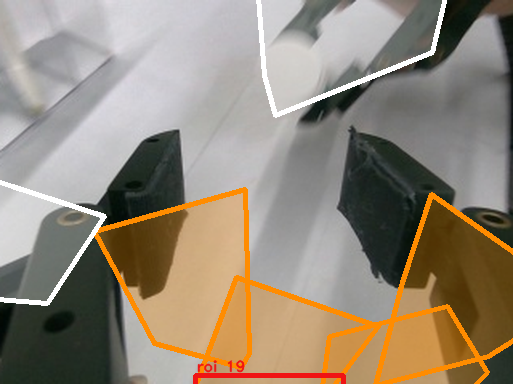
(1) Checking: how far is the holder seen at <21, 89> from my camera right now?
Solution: 20.2 cm
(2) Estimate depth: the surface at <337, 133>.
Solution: 25.5 cm
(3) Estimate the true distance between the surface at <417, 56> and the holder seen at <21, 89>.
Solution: 22.0 cm
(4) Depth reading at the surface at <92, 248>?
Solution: 6.6 cm
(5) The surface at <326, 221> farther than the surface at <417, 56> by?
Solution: 4.8 cm
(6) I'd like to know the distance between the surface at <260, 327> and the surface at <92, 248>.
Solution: 12.9 cm
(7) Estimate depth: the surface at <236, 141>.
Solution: 23.8 cm
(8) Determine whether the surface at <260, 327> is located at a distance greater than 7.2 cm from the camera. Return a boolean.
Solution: true
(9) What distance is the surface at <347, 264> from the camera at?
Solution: 20.3 cm
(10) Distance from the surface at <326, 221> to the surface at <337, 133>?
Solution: 7.4 cm
